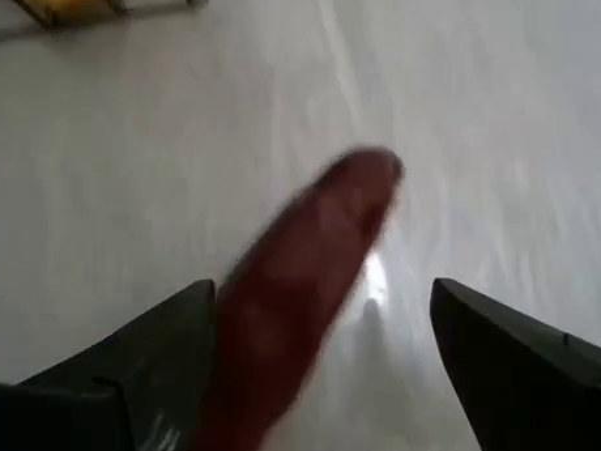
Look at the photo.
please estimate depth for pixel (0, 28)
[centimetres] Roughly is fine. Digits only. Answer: 18
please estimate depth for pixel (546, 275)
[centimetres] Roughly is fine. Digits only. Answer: 16
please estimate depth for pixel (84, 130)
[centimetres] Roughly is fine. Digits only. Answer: 17
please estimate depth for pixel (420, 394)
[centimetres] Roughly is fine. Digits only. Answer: 15
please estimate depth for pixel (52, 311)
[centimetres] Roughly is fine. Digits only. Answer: 15
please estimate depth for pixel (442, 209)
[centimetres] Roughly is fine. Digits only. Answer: 16
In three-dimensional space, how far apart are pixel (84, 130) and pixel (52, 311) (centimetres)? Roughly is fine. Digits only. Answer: 7
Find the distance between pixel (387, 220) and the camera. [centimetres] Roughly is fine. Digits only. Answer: 16
